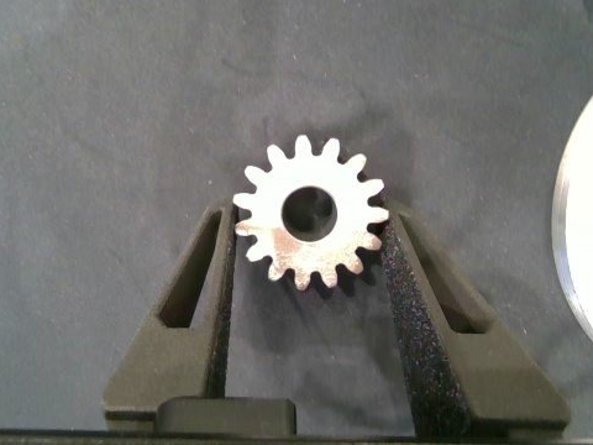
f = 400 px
point (56,173) distance to camera ... 13.1 centimetres.
point (158,45) camera range ... 12.6 centimetres.
camera depth of point (180,151) ... 13.1 centimetres.
